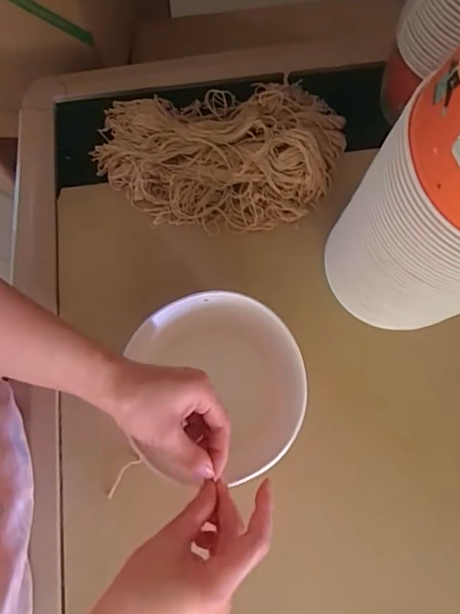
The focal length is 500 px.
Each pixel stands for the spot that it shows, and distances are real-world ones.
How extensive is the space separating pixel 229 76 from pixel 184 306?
37.5 centimetres

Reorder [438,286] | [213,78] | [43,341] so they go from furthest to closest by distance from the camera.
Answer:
[213,78]
[438,286]
[43,341]

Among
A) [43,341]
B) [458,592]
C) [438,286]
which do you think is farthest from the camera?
[458,592]

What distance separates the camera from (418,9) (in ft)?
1.607

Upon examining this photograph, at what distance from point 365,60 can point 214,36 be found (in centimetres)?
48.6

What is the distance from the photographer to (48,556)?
0.560m

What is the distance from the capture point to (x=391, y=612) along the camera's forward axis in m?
0.585

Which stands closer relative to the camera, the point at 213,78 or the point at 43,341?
the point at 43,341

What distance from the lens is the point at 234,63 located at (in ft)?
2.174

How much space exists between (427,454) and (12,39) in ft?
2.571

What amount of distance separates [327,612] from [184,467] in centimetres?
28.1

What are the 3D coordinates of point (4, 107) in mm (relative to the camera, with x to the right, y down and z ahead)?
(-412, -367, 849)

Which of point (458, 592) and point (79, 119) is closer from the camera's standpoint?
point (458, 592)

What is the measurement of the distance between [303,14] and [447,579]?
105.8cm

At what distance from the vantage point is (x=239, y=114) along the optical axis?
0.615 meters

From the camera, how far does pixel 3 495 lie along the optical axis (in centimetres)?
43.6

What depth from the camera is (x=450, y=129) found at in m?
0.289

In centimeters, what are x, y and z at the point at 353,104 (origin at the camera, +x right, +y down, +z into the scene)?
(17.0, -28.1, 64.5)

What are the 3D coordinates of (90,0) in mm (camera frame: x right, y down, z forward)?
(-207, -452, 654)

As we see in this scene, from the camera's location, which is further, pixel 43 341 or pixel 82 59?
pixel 82 59

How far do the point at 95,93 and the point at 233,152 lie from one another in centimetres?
23.7

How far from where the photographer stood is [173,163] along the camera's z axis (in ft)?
2.000

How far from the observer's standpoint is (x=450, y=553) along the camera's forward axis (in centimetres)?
58.9
